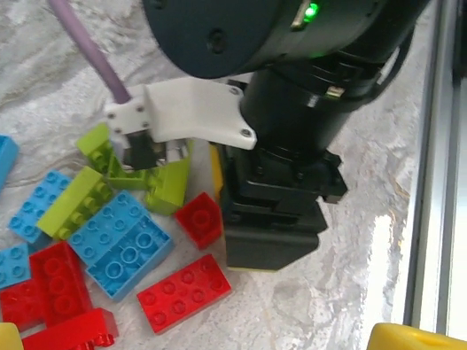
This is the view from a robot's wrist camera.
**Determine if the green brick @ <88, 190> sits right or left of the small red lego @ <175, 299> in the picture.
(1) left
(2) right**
(1)

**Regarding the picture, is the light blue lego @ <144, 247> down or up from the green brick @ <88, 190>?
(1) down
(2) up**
(1)

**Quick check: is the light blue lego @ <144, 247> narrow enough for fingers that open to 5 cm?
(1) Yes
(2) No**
(1)

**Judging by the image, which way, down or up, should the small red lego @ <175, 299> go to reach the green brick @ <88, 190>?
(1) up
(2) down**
(1)

